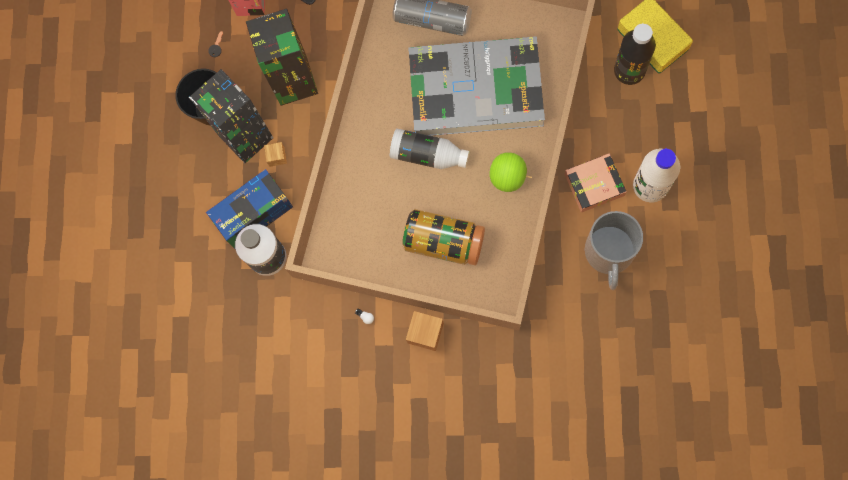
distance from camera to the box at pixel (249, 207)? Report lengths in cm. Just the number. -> 187
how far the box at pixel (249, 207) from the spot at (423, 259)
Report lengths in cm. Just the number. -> 31
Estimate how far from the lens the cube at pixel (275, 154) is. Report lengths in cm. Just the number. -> 193
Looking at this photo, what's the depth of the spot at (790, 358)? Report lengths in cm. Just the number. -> 184
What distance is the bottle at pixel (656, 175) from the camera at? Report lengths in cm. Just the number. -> 178
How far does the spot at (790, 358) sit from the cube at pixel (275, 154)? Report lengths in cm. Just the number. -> 94
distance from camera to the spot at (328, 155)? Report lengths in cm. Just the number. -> 193
